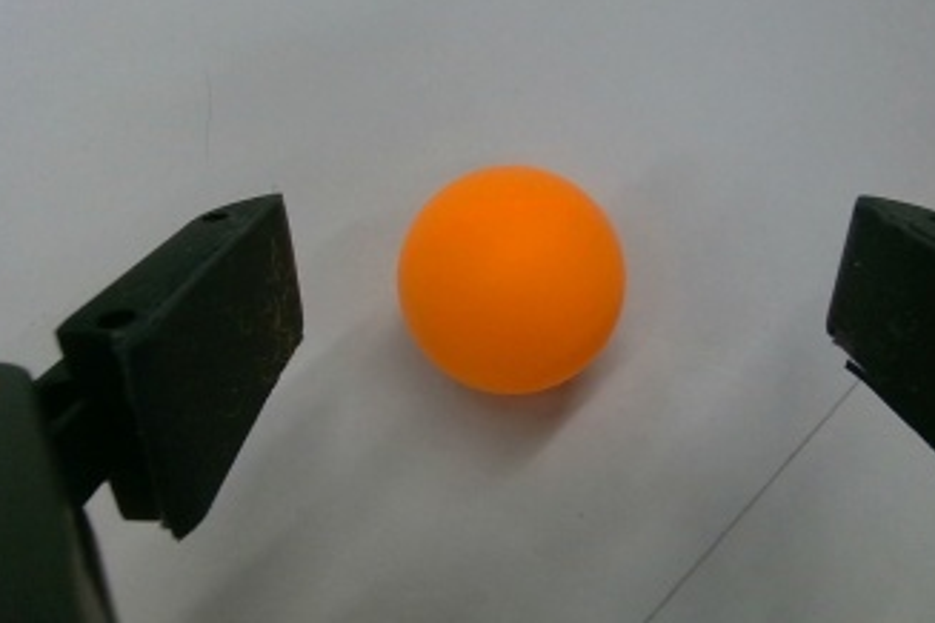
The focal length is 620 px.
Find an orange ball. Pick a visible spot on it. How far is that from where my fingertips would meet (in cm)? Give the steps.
Where the fingertips would meet: pixel (553, 253), depth ≈ 10.8 cm
Orange ball: pixel (510, 255), depth ≈ 9.7 cm
Forward = object depth − fingertip depth = 9.7 − 10.8 = -1.1 cm
Right of the fingertips ≈ -0.7 cm
Down from the fingertips ≈ 0.1 cm
Total distance = √(forward² + right² + down²) = √((-1.1)² + (-0.7)² + 0.1²) = 1.3 cm
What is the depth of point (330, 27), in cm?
15.1
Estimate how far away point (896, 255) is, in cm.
8.5
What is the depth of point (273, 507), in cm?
11.2
